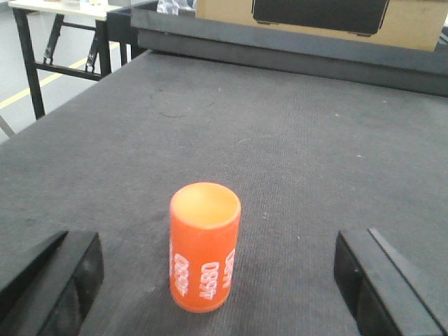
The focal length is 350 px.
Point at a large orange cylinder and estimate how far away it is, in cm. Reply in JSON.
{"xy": [204, 209], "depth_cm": 21.5}
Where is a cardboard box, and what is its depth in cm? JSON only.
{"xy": [413, 22], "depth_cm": 63.0}
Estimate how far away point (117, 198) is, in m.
0.340
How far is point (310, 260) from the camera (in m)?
0.292
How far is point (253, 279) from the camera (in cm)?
27.0
